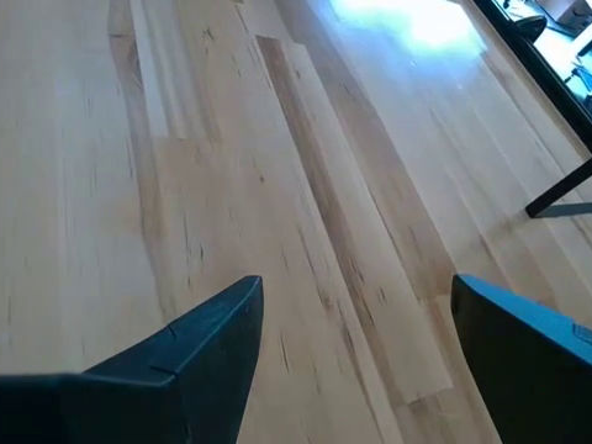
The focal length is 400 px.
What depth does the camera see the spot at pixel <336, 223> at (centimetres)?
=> ~24.0 centimetres
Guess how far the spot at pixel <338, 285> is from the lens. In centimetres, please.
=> ~21.7 centimetres
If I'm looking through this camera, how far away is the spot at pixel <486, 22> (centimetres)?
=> ~56.2 centimetres
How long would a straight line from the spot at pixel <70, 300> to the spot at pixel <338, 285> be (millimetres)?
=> ~124 millimetres
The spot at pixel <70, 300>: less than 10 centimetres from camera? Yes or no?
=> no
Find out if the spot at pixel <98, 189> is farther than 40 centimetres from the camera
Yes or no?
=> no
